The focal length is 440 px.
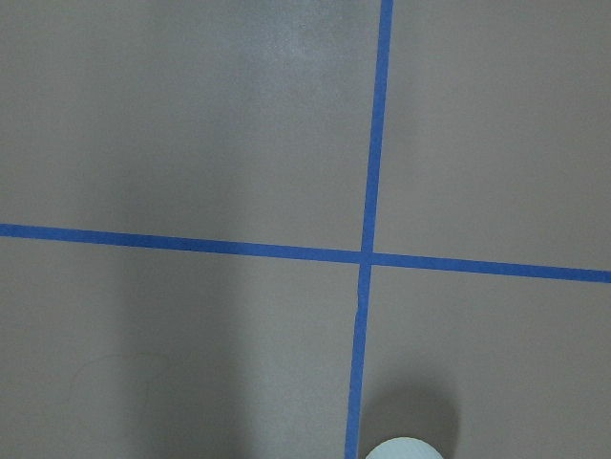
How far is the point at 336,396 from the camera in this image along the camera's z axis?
358 mm

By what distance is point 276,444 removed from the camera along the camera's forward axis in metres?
0.356

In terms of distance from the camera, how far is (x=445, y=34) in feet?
1.188

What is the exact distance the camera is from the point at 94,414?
350 mm

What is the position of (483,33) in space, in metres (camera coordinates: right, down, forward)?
(0.146, -0.160, 0.363)

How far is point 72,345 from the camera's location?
349 millimetres

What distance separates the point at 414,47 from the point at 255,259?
0.710 ft

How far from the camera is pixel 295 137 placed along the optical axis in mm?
357

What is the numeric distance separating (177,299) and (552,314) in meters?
0.308

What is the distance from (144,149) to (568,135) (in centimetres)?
34.8

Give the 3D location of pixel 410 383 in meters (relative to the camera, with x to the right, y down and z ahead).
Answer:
(0.085, 0.127, 0.361)

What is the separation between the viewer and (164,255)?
352 millimetres

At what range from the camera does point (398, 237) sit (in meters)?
0.361

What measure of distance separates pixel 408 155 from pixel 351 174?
0.049 m

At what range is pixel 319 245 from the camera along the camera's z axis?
1.174ft

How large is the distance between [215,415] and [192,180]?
189 millimetres

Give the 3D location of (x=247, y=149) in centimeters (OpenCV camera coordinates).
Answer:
(-4.7, -6.3, 35.5)

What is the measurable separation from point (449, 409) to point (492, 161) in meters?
0.207
